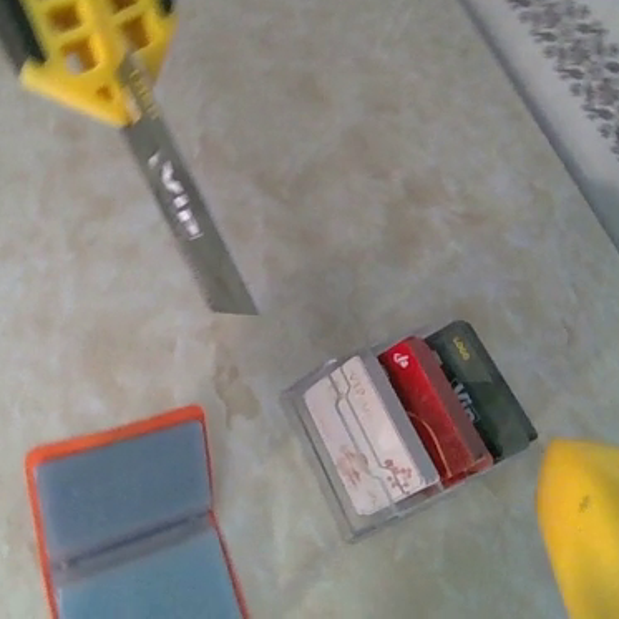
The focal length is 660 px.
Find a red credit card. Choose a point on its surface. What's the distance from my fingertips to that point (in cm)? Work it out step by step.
Where the fingertips would meet: at (250, 474), depth ≈ 9.3 cm
Red credit card: at (438, 419), depth ≈ 41.0 cm
Forward = object depth - fingertip depth = 41.0 - 9.3 = 31.7 cm
Right of the fingertips ≈ 12.1 cm
Down from the fingertips ≈ 8.5 cm
Distance = √(forward² + right² + down²) = √(31.7² + 12.1² + 8.5²) = 35.0 cm
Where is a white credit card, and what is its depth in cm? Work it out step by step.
Pixel: (380, 460)
Edges: (337, 370), (399, 499)
Size in pixels = √((399 - 337)² + (499 - 370)²) = 143 px
Real size ≈ 8.7 cm
Depth = focal length · real size / size in pixels = 660 · 8.7 / 143 = 40.2 cm
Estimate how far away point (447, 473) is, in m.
0.401
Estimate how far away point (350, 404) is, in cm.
42.7
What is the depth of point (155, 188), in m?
0.218
